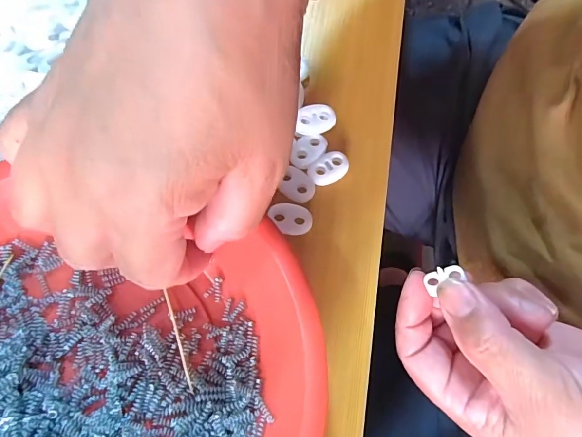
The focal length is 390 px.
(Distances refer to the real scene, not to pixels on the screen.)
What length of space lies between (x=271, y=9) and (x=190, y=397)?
0.15 metres

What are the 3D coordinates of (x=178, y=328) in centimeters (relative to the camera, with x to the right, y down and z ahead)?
(-5.0, 4.9, 17.3)

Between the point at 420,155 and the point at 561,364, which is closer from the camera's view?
the point at 561,364

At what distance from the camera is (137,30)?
101 millimetres

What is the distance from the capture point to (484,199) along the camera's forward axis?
0.839 feet

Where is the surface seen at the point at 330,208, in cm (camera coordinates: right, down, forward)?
(2.0, -0.5, 19.7)

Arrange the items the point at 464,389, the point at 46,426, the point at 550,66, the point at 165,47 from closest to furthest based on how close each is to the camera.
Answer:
the point at 165,47 < the point at 46,426 < the point at 464,389 < the point at 550,66

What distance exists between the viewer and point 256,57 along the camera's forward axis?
10.4 centimetres

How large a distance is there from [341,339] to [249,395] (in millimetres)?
46

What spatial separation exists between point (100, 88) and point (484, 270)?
0.24 m

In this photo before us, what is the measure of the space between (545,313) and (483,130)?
134mm

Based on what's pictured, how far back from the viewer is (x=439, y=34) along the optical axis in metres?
0.31

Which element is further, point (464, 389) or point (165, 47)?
point (464, 389)

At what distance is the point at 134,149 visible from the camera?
0.342 feet

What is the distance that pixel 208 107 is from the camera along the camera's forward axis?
0.10 meters

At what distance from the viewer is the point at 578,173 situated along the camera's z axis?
198 mm

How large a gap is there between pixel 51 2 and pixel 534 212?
281mm

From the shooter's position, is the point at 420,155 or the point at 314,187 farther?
the point at 420,155

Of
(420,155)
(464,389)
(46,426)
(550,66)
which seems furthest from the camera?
(420,155)

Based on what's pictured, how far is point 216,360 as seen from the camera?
17.0 centimetres

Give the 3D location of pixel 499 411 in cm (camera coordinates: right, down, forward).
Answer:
(8.9, 8.3, 16.6)

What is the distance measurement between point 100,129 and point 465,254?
241 mm

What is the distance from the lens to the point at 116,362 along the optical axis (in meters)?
0.17
